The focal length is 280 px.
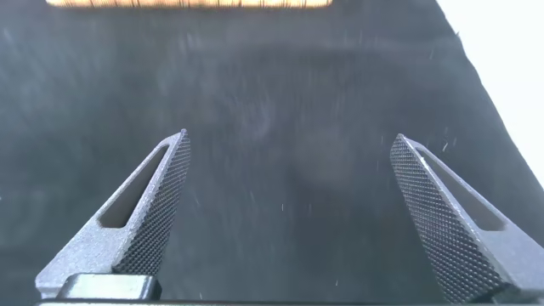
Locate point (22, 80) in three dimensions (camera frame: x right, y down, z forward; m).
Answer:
(-0.267, -0.081, 0.295)

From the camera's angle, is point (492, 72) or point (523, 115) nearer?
point (523, 115)

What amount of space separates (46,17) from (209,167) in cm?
31.1

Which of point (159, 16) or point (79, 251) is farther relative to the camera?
point (159, 16)

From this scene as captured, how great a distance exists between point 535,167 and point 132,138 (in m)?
0.369

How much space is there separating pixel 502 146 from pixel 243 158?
0.242 m

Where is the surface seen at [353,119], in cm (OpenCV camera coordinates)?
(8.2, -3.6, 27.4)

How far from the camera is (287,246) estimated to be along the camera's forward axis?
0.699ft

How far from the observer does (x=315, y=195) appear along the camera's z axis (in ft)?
0.766

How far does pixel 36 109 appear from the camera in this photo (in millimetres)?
276

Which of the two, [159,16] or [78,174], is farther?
[159,16]

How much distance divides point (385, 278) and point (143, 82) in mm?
294

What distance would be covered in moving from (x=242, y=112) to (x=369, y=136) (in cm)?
12.5

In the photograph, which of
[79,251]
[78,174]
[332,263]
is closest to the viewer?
[79,251]

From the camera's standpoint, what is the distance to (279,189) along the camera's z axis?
9.31 inches

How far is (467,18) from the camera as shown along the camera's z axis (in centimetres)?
36.0

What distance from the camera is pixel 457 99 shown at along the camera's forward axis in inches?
11.32

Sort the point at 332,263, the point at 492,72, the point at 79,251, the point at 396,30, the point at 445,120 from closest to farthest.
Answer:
1. the point at 79,251
2. the point at 332,263
3. the point at 445,120
4. the point at 492,72
5. the point at 396,30

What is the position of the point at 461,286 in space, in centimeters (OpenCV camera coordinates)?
(5.6, 3.8, 8.1)

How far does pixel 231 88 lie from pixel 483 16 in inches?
13.81

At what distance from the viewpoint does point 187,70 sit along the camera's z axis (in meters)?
0.307

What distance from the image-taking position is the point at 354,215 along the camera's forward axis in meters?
0.225

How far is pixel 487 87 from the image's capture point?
11.66 inches
